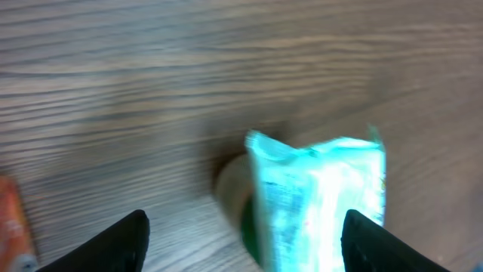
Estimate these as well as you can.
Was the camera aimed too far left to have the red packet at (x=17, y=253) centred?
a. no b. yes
a. no

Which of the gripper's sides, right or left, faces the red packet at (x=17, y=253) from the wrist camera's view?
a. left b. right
a. left

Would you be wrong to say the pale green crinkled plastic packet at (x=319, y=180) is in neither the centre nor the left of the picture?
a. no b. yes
a. no

